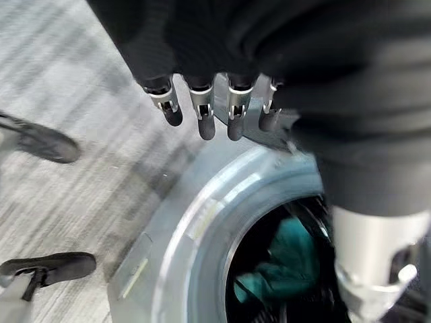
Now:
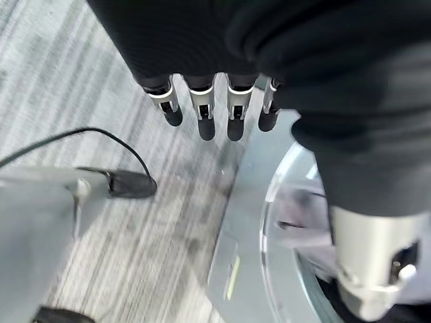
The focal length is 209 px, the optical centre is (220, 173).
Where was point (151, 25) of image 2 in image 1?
on the gripper
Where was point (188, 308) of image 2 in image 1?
[85, 303]
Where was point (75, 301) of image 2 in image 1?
out of view
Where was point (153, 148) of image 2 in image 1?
[95, 129]
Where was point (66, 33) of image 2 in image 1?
out of view
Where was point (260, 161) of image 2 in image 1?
[200, 173]
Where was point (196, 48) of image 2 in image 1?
on the gripper
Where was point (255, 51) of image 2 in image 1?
on the gripper
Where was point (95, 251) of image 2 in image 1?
out of view
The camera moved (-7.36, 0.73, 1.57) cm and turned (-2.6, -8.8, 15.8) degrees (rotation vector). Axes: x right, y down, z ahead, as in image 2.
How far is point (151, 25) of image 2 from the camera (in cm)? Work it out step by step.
In image 1: it moves with the camera, so can't triangulate
Depth by eye ≈ 6.4 cm
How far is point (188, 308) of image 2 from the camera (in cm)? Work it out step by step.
In image 1: (85, 303)
Lens distortion: small
With the camera's turn undone = (85, 303) rotated by (2.6, 8.8, -15.8) degrees = (163, 307)
Shift in x = 163 - 188 = -25 px
Pixels from centre = 163 - 220 = -57 px
Depth = (focal length * move right - pixels from centre * move ahead) / shift = (209 * (-7.36) - (-57) * 1.57) / (-25) = (-1538.24 - (-89.49)) / (-25) = -1448.75 / (-25) = 58.0 cm
